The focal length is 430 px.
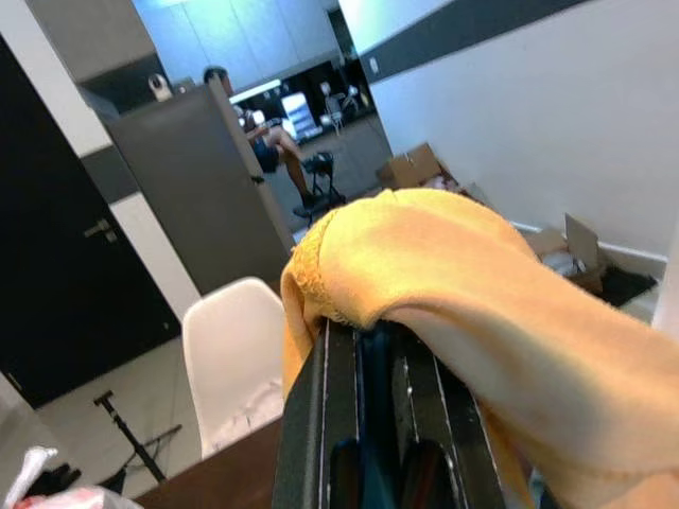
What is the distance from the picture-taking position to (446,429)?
65mm

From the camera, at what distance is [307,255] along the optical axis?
9.1 centimetres

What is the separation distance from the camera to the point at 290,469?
63mm

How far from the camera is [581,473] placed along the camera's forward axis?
73 millimetres

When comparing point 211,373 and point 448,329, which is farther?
point 211,373

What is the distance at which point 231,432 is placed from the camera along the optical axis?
107.7 centimetres

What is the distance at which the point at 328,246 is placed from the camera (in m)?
0.086

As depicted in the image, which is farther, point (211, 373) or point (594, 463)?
point (211, 373)

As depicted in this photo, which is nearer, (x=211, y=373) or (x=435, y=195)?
(x=435, y=195)

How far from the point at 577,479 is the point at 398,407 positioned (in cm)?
3.4

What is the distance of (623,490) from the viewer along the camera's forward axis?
0.071 m

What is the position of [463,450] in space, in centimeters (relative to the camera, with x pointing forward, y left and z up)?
(6.4, -1.8, -2.9)

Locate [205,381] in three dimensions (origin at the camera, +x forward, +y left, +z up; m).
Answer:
(1.097, 0.349, -0.329)

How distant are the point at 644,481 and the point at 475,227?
2.02 inches

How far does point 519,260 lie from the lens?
8.2 centimetres

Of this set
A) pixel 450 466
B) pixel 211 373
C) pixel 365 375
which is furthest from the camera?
pixel 211 373

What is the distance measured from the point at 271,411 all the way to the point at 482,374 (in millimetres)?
1111

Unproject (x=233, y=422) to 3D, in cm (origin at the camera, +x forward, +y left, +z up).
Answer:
(109.1, 27.4, -43.3)

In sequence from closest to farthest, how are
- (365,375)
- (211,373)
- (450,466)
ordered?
(450,466), (365,375), (211,373)

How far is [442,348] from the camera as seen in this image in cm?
7.3

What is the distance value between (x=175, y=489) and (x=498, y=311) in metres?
0.699

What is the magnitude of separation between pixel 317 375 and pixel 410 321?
18mm

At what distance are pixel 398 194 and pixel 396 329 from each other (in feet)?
0.092
